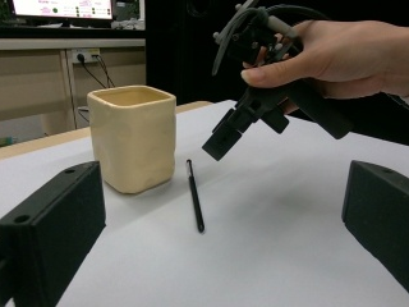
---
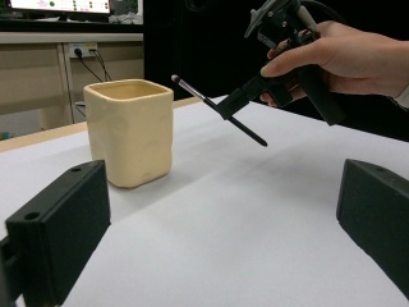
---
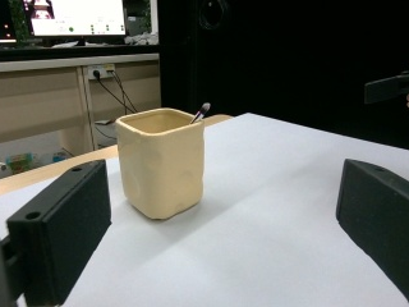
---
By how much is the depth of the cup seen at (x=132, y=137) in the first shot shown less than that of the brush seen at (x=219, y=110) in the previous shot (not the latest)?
2.7 inches.
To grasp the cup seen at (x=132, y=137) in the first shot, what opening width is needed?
About 3.9 inches.
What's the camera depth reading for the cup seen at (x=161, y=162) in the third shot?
About 11.2 inches.
